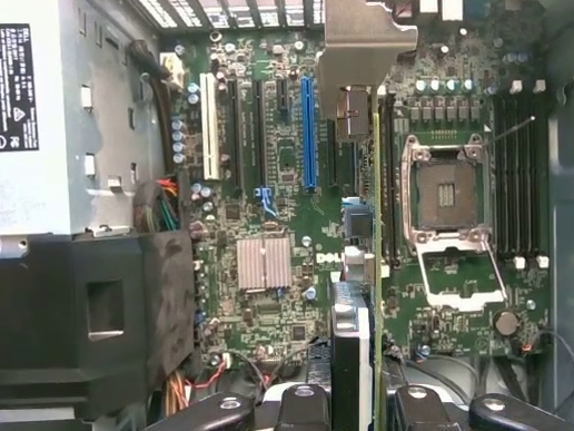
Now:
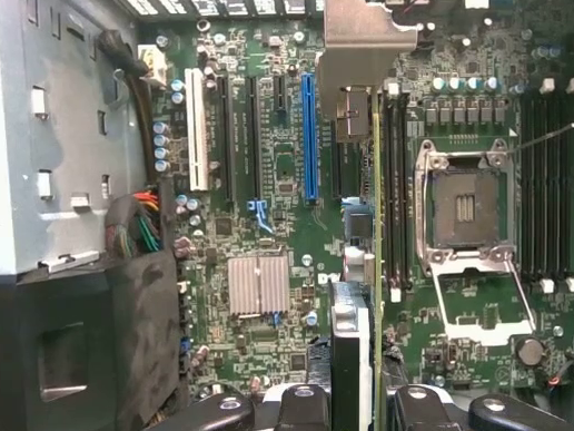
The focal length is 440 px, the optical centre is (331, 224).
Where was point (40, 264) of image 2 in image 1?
[87, 229]
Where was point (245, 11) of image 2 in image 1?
[252, 24]
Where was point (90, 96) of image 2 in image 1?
[122, 95]
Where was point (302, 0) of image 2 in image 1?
[301, 14]
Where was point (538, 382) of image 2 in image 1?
[514, 350]
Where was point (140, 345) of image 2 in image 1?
[164, 306]
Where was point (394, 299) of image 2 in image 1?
[383, 274]
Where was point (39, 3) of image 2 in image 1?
[87, 18]
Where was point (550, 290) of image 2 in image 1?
[521, 266]
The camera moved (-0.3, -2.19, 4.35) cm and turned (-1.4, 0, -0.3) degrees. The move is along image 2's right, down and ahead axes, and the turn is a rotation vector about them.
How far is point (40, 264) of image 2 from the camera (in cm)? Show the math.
Same point in image 1: (87, 229)
Lens distortion: small
Without the rotation = (87, 229) rotated by (1.4, 0, 0.3) degrees = (87, 217)
Shift in x = 87 - 40 = 47 px
Pixels from centre = 87 - 331 = -244 px
Depth = (focal length * move right - pixels from centre * move ahead) / shift = (440 * (-0.3) - (-244) * 4.35) / 47 = (-132 - (-1061.4)) / 47 = 929.4 / 47 = 19.8 cm
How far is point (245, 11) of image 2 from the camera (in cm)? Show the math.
Same point in image 1: (252, 24)
Lens distortion: small
Without the rotation = (252, 24) rotated by (1.4, 0, 0.3) degrees = (252, 10)
Shift in x = 252 - 245 = 7 px, too small to triangulate
Estimated depth ≈ 30.8 cm
